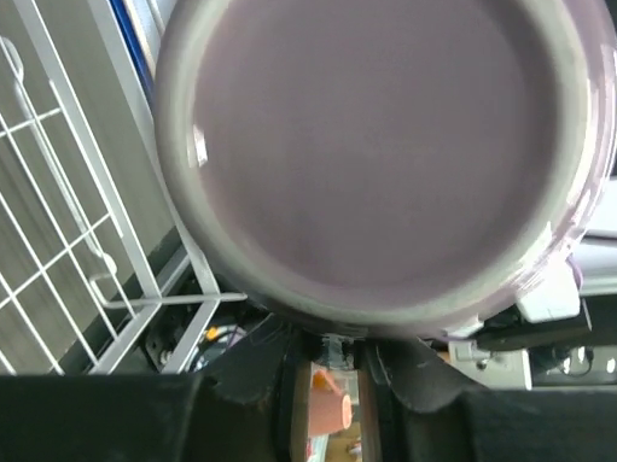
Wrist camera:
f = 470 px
The spot at 463,116 — depth? Roughly is fine. Reply in plain English. I'd estimate 81 mm.
Judging from the image, how far is the spot at 594,86 from the spot at 600,286? Roughly is fine. Reply in plain English. Looks like 850 mm.
How far from the spot at 181,438 is the spot at 459,144? Roughly is fine. Reply in plain English. approx 66 mm
camera to the spot at 600,286 distance pls
Roughly is fine. Reply in plain English. The depth is 781 mm.
Depth reading at the spot at 181,438? Roughly is fine. Reply in plain English. 36 mm.
Tell which is farther away: the spot at 594,86 or the spot at 65,240. Reply in plain English. The spot at 65,240, it's more distant.
Report the depth value at the spot at 459,144. Roughly is fine. Reply in plain English. Depth: 82 mm.
